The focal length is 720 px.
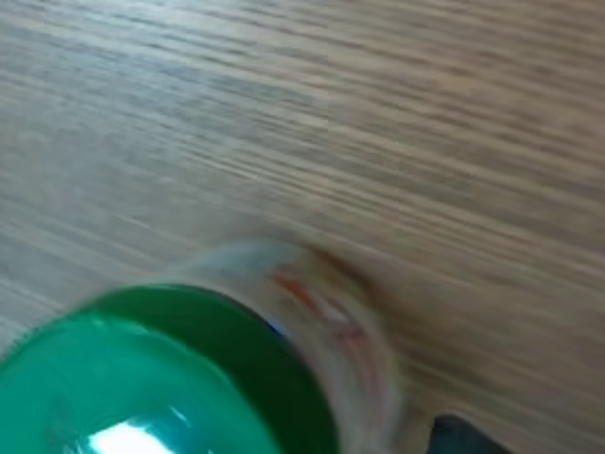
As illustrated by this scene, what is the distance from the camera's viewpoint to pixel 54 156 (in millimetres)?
207

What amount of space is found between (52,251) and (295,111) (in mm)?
87

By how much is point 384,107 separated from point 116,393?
10.1cm

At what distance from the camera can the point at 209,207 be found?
19.5 centimetres

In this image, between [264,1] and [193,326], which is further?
[264,1]

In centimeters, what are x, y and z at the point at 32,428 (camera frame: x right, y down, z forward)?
(-4.5, 3.4, 11.5)

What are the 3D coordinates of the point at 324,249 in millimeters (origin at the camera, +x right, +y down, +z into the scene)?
(5, 6, 188)

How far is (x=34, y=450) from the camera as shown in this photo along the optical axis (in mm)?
115

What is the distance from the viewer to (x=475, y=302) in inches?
7.08

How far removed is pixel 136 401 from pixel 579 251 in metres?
0.109

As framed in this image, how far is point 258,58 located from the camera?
0.186 m

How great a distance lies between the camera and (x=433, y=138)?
0.177 m

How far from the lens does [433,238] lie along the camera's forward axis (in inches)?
7.11

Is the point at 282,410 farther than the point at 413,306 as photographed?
No

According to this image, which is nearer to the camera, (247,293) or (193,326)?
(193,326)

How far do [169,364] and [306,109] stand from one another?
95 mm

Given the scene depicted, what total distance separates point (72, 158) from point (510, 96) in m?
0.120

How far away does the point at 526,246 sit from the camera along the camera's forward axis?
175 mm

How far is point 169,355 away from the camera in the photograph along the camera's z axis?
0.350ft

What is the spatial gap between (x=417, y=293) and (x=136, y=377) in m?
0.092

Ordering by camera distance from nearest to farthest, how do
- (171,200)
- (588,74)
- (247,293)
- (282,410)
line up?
(282,410) < (247,293) < (588,74) < (171,200)

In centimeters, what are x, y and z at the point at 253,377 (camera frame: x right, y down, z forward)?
(-0.8, 2.3, 11.0)

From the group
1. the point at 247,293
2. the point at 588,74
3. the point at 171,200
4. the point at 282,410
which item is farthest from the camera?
the point at 171,200
